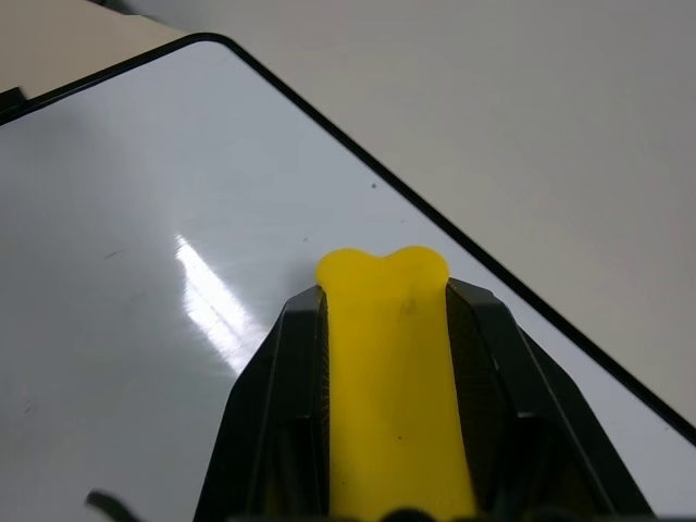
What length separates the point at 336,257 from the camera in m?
0.105

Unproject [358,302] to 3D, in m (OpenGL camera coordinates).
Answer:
(0.004, -0.010, -0.098)

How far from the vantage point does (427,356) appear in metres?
0.091

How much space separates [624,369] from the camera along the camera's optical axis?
11.0 cm

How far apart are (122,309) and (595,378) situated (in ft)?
0.413

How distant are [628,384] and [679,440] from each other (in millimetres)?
16

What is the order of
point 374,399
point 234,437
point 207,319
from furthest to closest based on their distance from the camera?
point 207,319 → point 374,399 → point 234,437

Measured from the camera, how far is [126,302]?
0.118m

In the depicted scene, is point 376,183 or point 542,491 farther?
point 376,183

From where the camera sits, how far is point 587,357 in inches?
4.38

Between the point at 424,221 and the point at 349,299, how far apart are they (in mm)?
46

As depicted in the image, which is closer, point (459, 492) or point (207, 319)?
point (459, 492)

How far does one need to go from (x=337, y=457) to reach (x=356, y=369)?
17mm

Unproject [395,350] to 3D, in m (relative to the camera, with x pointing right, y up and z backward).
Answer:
(0.011, -0.019, -0.091)

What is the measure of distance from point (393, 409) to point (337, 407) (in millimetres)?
11

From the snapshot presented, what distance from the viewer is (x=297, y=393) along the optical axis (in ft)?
0.211

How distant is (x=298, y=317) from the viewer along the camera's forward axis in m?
0.080

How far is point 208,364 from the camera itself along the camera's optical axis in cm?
11.2

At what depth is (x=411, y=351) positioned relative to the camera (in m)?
0.091

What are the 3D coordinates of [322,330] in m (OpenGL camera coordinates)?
(-0.004, -0.013, -0.078)

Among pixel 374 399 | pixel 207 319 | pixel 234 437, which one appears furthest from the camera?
pixel 207 319

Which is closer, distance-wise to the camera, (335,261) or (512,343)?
(512,343)
